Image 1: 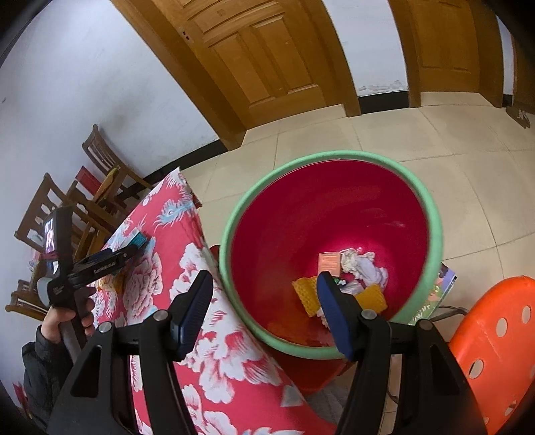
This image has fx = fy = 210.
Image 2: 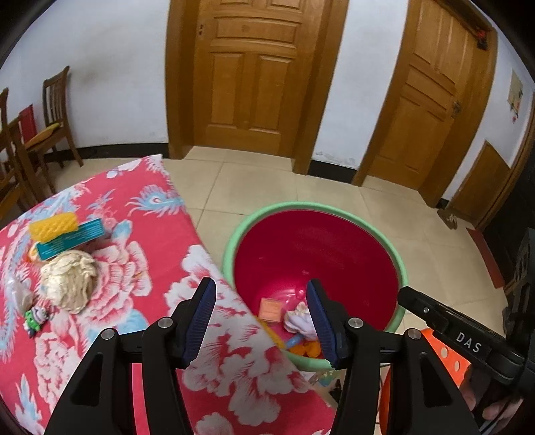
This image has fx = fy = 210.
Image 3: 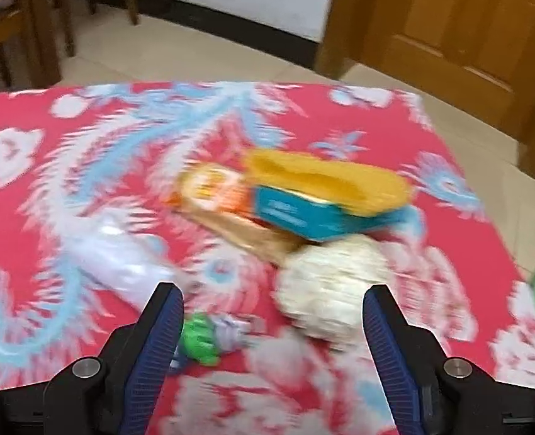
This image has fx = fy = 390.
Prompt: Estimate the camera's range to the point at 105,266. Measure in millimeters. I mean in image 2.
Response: The image puts the point at 105,266 at a depth of 179 mm.

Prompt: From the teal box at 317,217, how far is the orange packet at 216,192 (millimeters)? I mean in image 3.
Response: Straight-line distance, the teal box at 317,217 to the orange packet at 216,192: 78 mm.

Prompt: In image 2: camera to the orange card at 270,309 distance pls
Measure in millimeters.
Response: Relative to the camera, the orange card at 270,309 sits at a depth of 410 mm.

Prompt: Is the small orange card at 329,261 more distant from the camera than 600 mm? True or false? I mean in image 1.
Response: False

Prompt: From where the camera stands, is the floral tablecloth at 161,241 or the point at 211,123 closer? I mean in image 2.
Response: Of the floral tablecloth at 161,241 and the point at 211,123, the one in front from the camera's view is the floral tablecloth at 161,241.

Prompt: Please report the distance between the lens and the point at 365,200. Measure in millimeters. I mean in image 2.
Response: The range from the camera to the point at 365,200 is 1306 mm.

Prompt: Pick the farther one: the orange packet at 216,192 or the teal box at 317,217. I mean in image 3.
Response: Of the pair the orange packet at 216,192 and the teal box at 317,217, the one farther out is the orange packet.

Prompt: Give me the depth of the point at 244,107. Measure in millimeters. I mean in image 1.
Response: The range from the camera to the point at 244,107 is 1374 mm.

